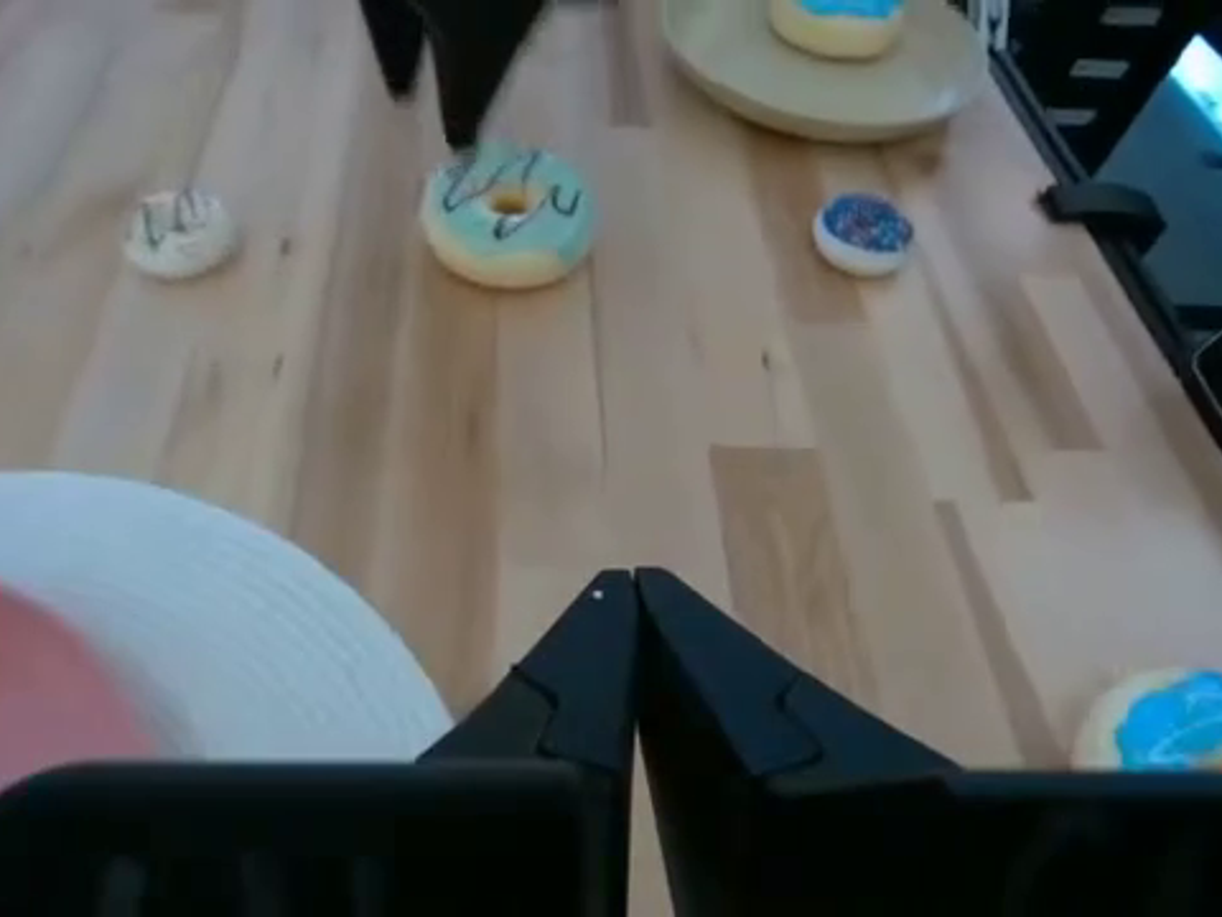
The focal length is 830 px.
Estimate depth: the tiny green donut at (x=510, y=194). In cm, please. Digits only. 38.9
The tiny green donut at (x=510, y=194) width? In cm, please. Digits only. 7.9
